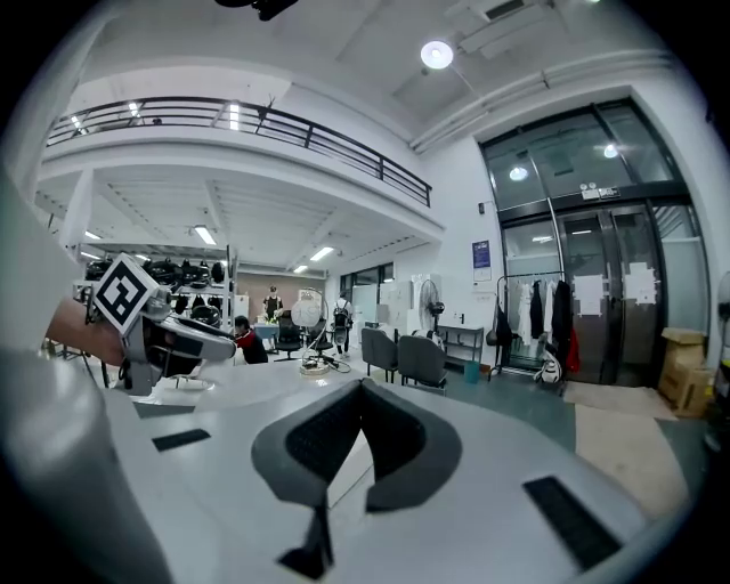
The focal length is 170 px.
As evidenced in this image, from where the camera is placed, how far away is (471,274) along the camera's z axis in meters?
2.619

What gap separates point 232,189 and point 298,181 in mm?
1181

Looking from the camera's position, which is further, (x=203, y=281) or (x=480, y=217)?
(x=480, y=217)

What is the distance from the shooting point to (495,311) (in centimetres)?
226.2

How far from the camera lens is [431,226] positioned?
2.875m

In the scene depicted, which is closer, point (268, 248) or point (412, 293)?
point (412, 293)

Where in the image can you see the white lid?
(348, 468)

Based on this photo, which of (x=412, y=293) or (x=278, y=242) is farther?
(x=278, y=242)

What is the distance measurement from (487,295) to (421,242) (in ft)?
5.564

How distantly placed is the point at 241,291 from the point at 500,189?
663.2 centimetres

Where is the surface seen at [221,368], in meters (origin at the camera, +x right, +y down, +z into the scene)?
(-0.672, 0.344, 0.655)

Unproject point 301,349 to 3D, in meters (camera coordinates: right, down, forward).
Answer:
(-1.343, 1.162, 3.605)

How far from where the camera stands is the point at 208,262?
5.771ft

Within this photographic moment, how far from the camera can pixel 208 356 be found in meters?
0.161

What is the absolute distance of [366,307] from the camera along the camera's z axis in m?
5.175

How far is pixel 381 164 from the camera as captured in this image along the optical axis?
8.188 feet

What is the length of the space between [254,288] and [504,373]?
6.153 meters

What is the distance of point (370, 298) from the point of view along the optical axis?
508.6 cm
